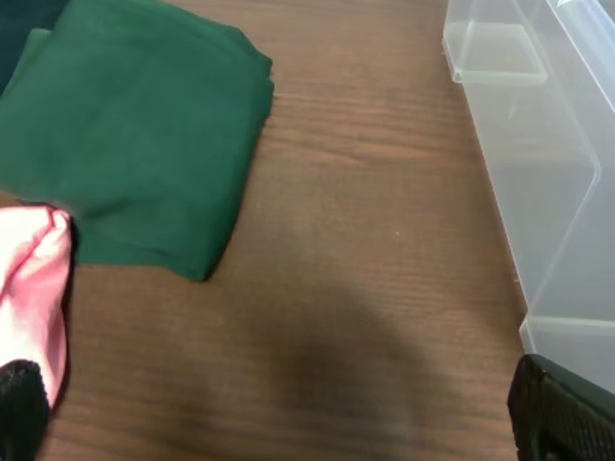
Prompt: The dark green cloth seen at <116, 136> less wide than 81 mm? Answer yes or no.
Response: No

